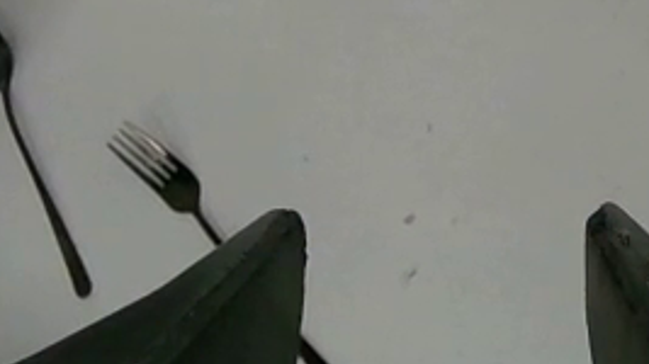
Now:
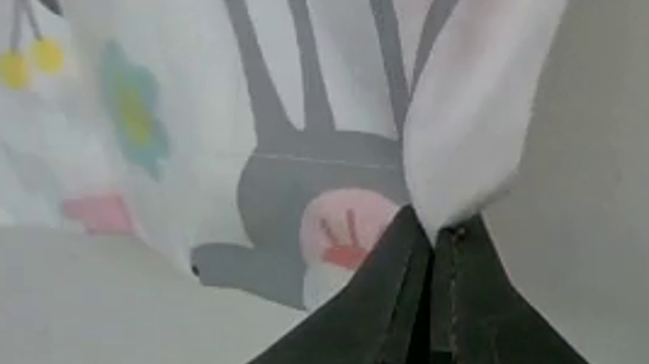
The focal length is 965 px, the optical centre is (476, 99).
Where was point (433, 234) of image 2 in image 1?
on the gripper
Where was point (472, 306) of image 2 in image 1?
on the gripper
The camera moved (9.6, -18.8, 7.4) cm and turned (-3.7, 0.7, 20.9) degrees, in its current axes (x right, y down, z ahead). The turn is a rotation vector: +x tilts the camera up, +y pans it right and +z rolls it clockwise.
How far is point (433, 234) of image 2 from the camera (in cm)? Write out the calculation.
Match in image 1: it moves with the camera, so can't triangulate
Depth by eye ≈ 12.9 cm
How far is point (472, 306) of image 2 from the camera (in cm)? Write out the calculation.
Match in image 1: it moves with the camera, so can't triangulate
Depth by eye ≈ 10.0 cm
